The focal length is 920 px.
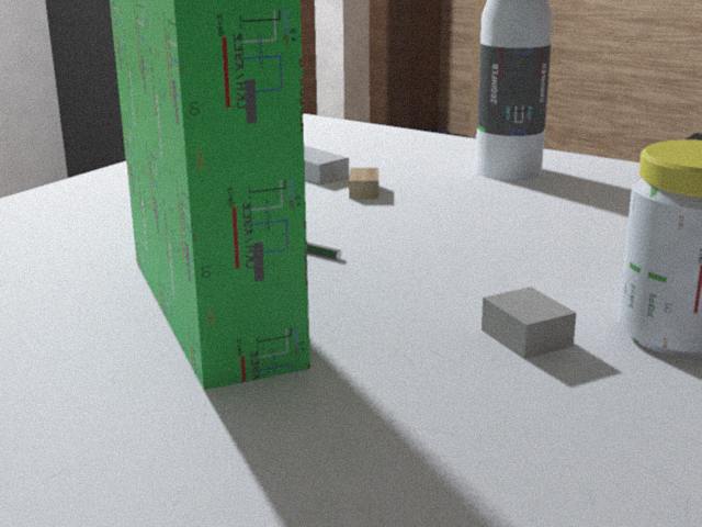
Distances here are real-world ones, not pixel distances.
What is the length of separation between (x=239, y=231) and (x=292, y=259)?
32mm

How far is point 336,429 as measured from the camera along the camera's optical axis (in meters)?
0.432

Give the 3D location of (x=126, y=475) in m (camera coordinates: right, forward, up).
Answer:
(-0.097, 0.398, -0.092)

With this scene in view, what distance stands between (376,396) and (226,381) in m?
0.078

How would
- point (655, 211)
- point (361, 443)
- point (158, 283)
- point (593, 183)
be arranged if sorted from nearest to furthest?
point (361, 443) < point (655, 211) < point (158, 283) < point (593, 183)

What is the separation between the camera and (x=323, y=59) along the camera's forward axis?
284.6 cm

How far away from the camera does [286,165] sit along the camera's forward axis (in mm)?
442

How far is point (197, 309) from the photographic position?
17.72 inches

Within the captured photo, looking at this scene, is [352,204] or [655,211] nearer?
[655,211]

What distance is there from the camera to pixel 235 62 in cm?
41.5

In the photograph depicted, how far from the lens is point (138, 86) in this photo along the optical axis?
1.686ft

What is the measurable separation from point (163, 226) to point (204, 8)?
0.143m

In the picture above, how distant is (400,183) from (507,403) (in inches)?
14.88

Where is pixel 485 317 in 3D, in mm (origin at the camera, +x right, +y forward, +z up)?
(77, 523, -31)

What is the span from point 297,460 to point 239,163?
140 mm

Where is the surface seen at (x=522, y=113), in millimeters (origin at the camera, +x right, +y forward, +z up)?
(147, 787, 128)

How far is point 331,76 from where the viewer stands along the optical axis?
2.846 metres

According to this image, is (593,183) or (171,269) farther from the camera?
(593,183)

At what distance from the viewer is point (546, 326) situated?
1.624 ft

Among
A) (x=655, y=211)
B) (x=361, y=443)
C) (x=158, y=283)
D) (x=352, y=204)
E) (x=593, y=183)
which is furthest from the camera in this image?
(x=593, y=183)

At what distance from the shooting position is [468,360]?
0.495 metres

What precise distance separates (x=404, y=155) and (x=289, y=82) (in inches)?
18.54

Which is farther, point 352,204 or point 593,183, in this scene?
point 593,183
